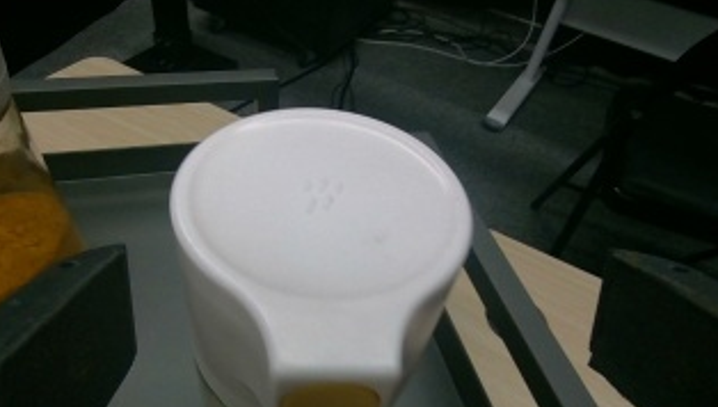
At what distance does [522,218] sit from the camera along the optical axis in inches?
69.55

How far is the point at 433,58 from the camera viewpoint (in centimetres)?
253.0

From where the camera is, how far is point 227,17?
2.345 m

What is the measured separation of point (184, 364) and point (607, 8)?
237.1cm

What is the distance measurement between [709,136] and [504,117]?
898 mm

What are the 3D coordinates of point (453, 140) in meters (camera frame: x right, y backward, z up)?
(0.374, -2.041, 0.248)

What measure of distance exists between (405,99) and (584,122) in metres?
0.800

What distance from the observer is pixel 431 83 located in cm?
234.2

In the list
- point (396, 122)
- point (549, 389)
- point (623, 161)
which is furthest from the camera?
point (396, 122)

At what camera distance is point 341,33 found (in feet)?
7.675

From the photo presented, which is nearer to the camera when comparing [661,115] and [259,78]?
[259,78]

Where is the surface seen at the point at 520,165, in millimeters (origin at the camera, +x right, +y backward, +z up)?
(619, -1992, 143)

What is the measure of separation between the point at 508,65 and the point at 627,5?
0.561m

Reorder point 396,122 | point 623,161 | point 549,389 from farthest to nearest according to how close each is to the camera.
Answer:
1. point 396,122
2. point 623,161
3. point 549,389

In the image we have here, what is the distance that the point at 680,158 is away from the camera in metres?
1.219

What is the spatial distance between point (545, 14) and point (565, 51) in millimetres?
226

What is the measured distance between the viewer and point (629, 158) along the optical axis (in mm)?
1187

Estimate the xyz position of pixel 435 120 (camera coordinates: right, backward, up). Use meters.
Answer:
(0.314, -2.130, 0.345)

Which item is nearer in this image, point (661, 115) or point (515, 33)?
point (661, 115)

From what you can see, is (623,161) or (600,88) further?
(600,88)

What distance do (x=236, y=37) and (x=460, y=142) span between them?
1.182 m

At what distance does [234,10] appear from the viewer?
230.6cm

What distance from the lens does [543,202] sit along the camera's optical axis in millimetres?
1767
